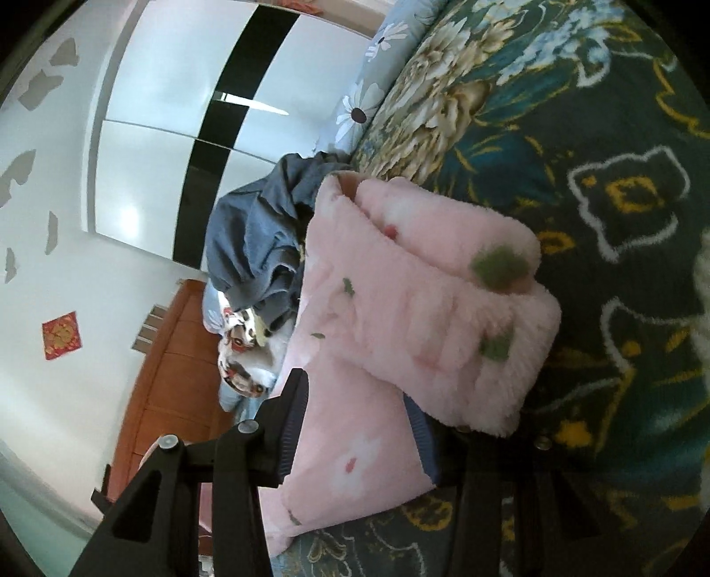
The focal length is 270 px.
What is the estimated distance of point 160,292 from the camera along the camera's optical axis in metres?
1.722

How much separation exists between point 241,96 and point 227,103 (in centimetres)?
9.7

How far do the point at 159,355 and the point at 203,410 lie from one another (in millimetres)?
449

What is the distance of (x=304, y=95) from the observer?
50.51 inches

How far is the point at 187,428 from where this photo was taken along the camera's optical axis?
107.5 centimetres

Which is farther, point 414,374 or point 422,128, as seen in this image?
point 422,128

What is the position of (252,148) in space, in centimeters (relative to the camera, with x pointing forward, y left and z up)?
(147.2, 65.8, 101.0)

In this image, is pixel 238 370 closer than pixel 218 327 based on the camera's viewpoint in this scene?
Yes

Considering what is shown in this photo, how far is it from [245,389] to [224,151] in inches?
62.78

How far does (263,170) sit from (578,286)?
1881 mm

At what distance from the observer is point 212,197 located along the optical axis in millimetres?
1645

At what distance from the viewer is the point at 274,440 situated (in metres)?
0.072

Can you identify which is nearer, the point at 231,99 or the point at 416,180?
the point at 416,180

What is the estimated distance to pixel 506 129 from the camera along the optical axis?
11.4 centimetres

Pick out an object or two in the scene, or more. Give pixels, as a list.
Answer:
- dark teal floral cover [599,222]

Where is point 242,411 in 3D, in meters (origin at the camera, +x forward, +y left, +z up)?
(0.971, 0.446, -0.435)

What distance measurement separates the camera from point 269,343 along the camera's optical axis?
1.693 ft

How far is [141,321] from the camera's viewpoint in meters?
1.475
